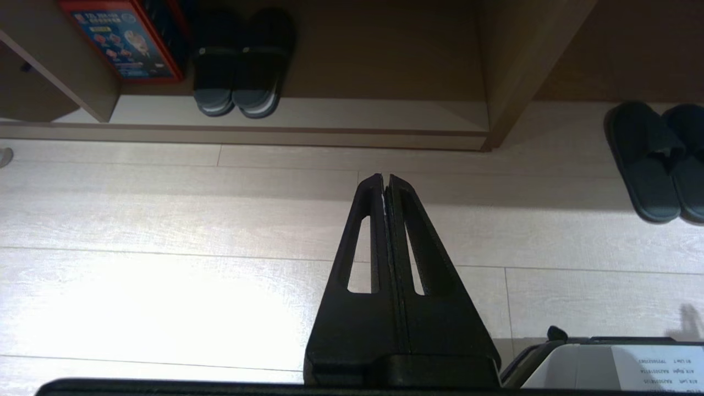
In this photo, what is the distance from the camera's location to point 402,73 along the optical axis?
2.493 feet

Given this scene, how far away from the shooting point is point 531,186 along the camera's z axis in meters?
0.74

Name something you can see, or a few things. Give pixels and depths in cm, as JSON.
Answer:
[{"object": "pale bottom board", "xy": [357, 112], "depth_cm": 73.0}]

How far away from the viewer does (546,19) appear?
1.602 ft

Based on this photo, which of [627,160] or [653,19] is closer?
[627,160]

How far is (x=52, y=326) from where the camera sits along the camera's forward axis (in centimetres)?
65.8

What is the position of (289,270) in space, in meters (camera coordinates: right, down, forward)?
(-0.125, 0.134, 0.687)

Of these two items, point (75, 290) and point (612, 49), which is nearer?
point (75, 290)

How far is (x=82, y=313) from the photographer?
66.5 centimetres

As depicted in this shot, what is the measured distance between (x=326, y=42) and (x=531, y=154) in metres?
0.51

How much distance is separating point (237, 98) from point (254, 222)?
25.0cm

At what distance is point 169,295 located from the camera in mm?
673

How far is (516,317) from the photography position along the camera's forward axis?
646 mm

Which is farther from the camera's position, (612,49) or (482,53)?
(612,49)

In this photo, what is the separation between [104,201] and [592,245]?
99.5cm

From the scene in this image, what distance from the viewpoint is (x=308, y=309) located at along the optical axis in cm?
65.8

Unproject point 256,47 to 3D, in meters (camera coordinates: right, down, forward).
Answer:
(-0.206, -0.323, 0.754)

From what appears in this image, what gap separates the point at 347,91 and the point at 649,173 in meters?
0.64
